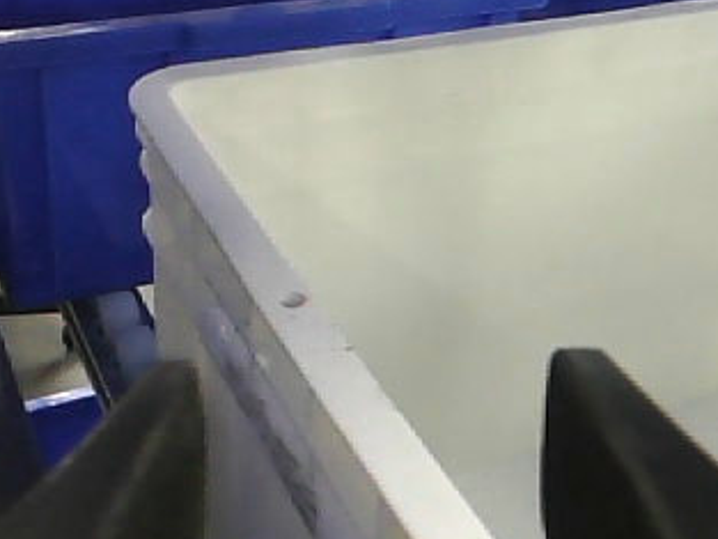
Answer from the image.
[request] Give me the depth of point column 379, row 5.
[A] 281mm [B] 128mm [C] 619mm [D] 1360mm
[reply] C
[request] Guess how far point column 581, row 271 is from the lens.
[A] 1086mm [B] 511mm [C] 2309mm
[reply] B
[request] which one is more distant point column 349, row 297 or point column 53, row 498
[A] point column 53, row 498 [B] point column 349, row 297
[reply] B
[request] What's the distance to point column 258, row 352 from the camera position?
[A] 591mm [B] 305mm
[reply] B
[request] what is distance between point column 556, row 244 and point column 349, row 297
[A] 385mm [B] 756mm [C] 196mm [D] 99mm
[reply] D
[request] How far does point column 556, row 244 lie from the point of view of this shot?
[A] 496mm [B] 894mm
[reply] A
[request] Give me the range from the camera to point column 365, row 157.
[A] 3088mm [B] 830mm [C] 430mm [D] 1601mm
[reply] C
